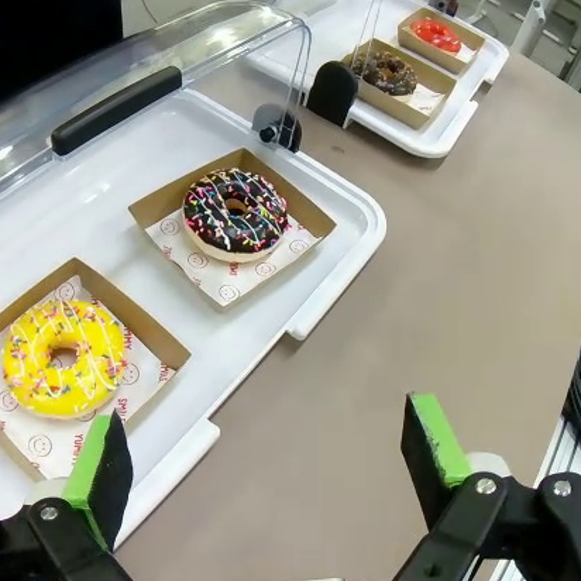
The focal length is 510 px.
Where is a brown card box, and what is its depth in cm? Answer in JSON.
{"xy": [138, 322], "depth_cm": 38.6}
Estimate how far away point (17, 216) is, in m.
0.451
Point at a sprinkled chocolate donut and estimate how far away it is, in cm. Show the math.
Position in the image: (236, 215)
Endpoints: (203, 177), (266, 253)
Span in pixels = √((266 - 203)² + (253 - 177)²) = 99 px
Actual span ≈ 9.0 cm
Distance from the camera = focal length × actual span / span in pixels = 510 × 9.0 / 99 = 46.4 cm
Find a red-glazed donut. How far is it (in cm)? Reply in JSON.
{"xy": [430, 31], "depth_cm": 74.4}
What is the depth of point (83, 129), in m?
0.253
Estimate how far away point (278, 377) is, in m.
0.405
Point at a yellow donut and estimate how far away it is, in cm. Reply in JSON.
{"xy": [45, 388], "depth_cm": 33.1}
